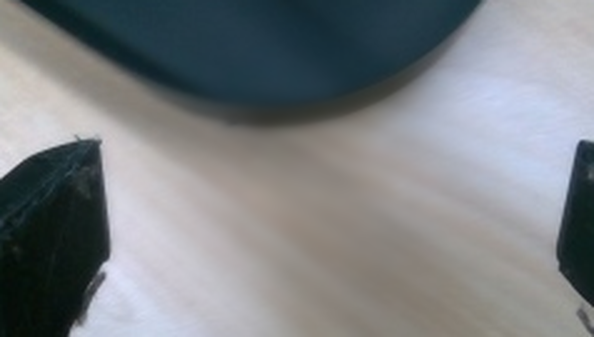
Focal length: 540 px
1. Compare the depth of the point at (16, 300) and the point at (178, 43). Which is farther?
the point at (178, 43)
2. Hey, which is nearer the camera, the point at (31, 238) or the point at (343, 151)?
the point at (31, 238)
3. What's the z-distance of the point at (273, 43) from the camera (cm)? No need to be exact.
18 centimeters
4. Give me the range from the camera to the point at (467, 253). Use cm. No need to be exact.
17 centimeters
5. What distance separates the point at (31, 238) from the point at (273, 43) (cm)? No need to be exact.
12 centimeters
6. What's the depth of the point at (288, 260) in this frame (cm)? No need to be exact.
17 centimeters
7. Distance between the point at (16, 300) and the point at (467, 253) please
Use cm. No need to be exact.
13 centimeters
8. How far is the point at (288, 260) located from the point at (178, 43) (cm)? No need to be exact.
8 centimeters
